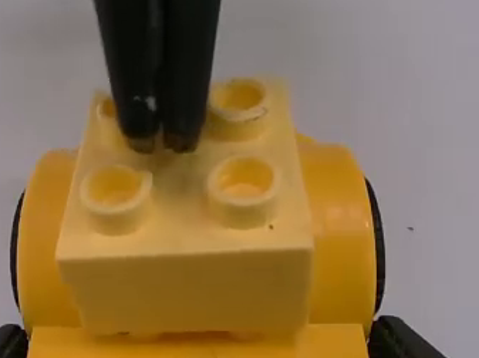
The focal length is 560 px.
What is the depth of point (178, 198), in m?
0.075
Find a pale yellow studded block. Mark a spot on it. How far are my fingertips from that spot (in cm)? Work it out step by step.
Where the fingertips would meet: pixel (198, 354), depth ≈ 9.5 cm
Pale yellow studded block: pixel (191, 283), depth ≈ 7.3 cm
Ahead = object depth - fingertip depth = 7.3 - 9.5 = -2.2 cm
Right of the fingertips ≈ -0.1 cm
Down from the fingertips ≈ -1.7 cm
Total distance = sqrt(ahead^2 + right^2 + down^2) = sqrt((-2.2)^2 + (-0.1)^2 + (-1.7)^2) = 2.8 cm
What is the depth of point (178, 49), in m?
0.065
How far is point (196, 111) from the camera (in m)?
0.070
